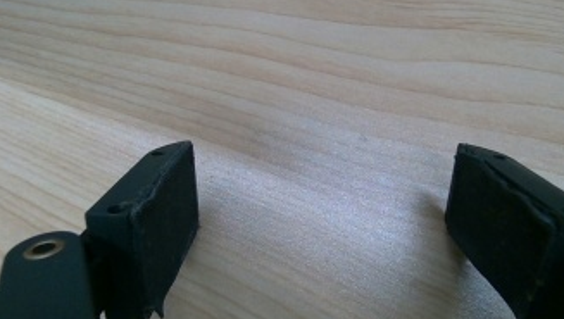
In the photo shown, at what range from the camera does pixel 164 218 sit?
74 mm

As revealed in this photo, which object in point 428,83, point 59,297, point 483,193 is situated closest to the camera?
point 59,297

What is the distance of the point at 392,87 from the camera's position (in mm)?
126

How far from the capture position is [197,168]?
11.3cm

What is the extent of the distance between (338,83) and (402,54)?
27mm

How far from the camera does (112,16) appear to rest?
143mm

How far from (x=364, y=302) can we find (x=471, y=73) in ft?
0.285

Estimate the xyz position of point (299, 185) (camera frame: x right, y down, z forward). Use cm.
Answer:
(0.5, 0.8, 11.0)

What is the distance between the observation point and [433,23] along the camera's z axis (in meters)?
0.139

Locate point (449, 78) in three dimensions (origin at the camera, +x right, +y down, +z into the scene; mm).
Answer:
(58, -28, 127)

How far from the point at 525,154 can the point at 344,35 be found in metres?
0.072

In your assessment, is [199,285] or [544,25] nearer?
[199,285]

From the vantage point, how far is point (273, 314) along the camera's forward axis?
9.4cm

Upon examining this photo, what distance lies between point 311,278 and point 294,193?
0.024 m

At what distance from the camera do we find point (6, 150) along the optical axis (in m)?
0.117

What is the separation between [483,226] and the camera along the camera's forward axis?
0.077 m

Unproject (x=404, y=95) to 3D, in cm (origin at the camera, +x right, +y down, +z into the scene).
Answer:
(4.1, -2.1, 12.4)

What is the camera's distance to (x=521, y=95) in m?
0.123

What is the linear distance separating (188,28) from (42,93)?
54mm

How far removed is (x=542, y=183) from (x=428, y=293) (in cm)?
4.1

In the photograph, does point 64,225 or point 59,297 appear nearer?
point 59,297

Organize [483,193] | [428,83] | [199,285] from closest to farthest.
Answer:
[483,193]
[199,285]
[428,83]

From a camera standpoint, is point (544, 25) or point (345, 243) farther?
point (544, 25)
